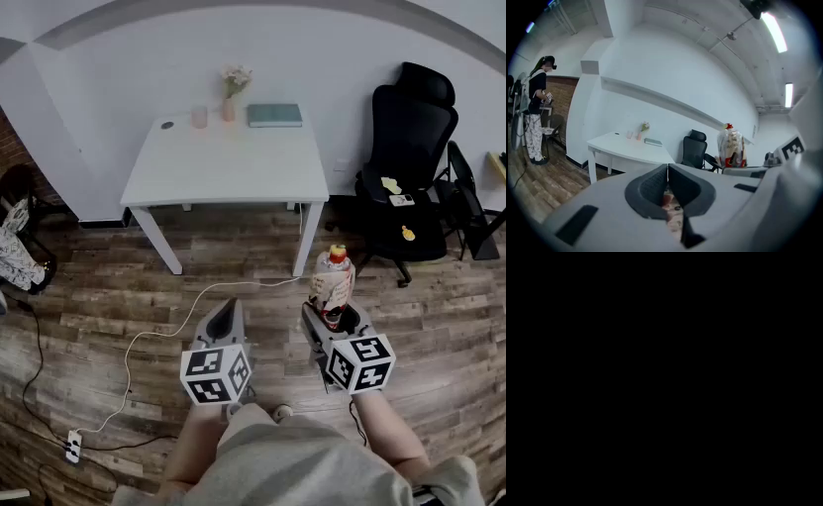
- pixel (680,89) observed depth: 104.5 cm
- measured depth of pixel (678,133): 125.3 cm
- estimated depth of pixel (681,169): 8.2 cm
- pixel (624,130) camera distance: 104.9 cm
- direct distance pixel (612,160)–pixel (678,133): 122.4 cm
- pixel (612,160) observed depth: 103.1 cm
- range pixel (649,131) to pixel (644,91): 63.4 cm
